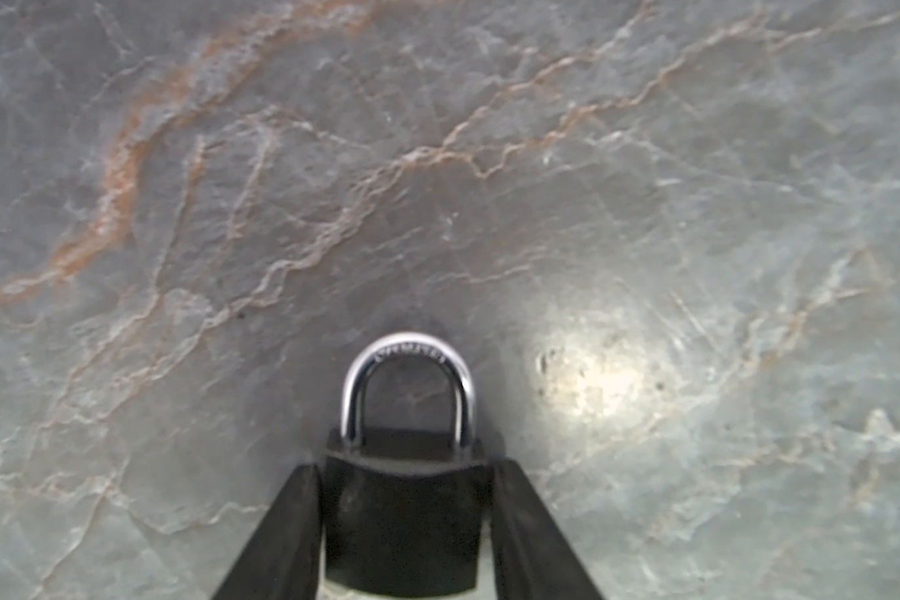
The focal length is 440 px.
### How far are the fingers' ends from the black padlock at column 403, row 479?
1.3 centimeters.

### Tell me the horizontal and vertical moves to align the end effector with the silver shackle at column 399, row 345.
Right: 0.2 centimeters; up: 2.9 centimeters.

### What's the forward offset of the silver shackle at column 399, row 345 from the fingertips along the tool axis?
1.1 centimeters.

